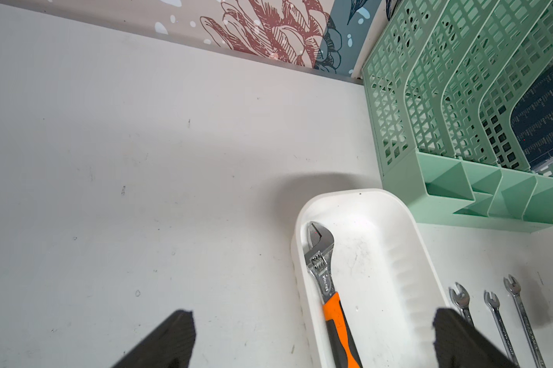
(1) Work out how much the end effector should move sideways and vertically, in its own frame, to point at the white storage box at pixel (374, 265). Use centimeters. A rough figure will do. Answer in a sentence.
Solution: The alignment correction needed for the white storage box at pixel (374, 265) in the end effector's frame is 8 centimeters right and 19 centimeters down.
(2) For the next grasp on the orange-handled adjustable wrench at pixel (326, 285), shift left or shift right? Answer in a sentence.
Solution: From the hand's current position, the orange-handled adjustable wrench at pixel (326, 285) is to the right.
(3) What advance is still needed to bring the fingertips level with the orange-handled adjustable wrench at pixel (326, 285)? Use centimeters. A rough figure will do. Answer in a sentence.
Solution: The remaining forward travel before the fingers are even with the orange-handled adjustable wrench at pixel (326, 285) is 17 centimeters.
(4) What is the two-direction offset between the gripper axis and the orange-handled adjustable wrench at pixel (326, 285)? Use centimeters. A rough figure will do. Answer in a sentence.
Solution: Aligning the claw with the orange-handled adjustable wrench at pixel (326, 285) in the gripper's own frame takes 1 centimeter right and 18 centimeters down.
